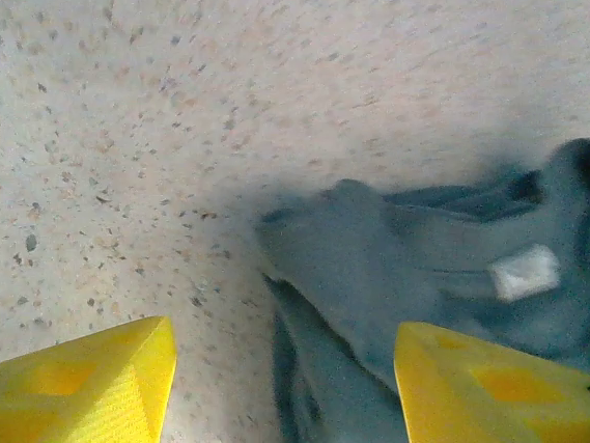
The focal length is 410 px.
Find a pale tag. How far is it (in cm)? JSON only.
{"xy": [526, 274], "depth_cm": 16.3}
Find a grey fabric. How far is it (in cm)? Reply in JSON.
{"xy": [439, 238], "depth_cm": 15.2}
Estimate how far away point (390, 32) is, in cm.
20.7
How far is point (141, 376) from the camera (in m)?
0.07
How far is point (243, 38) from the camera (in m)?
0.17
